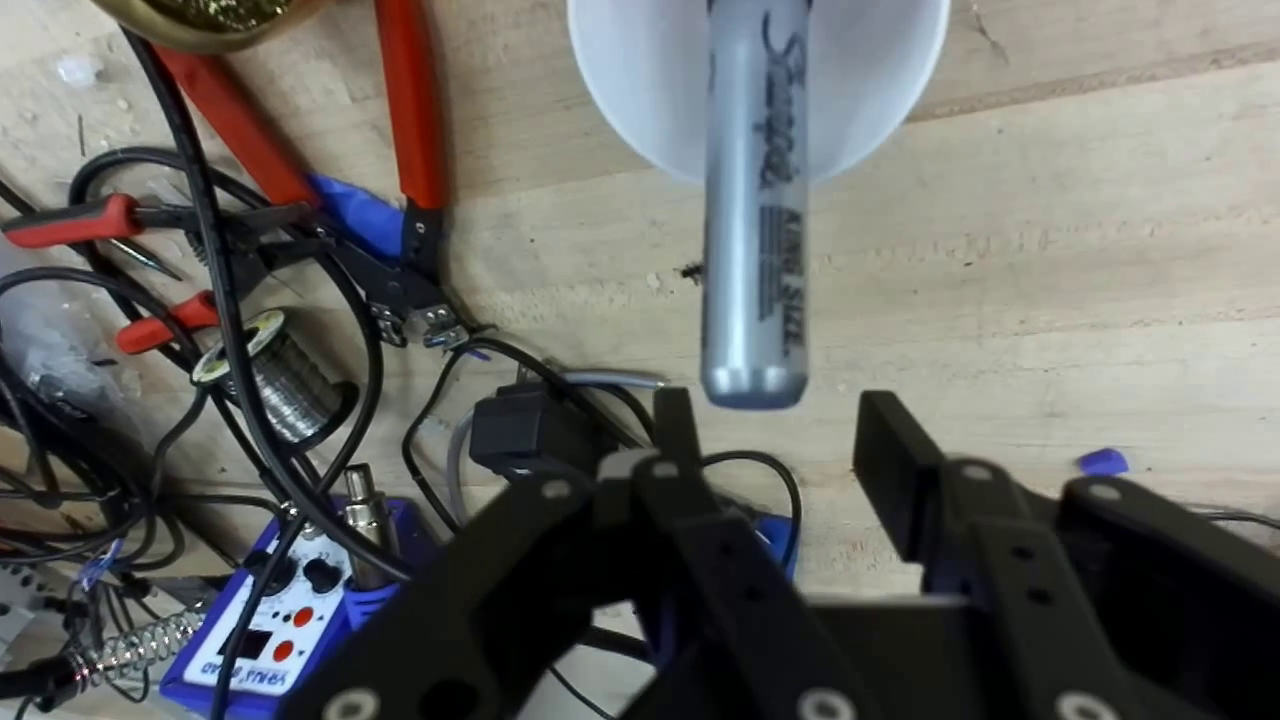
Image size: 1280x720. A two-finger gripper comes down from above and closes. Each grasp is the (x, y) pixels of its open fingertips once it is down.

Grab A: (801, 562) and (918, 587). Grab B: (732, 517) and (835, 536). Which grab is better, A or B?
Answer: B

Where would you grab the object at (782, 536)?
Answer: [[769, 502], [823, 510]]

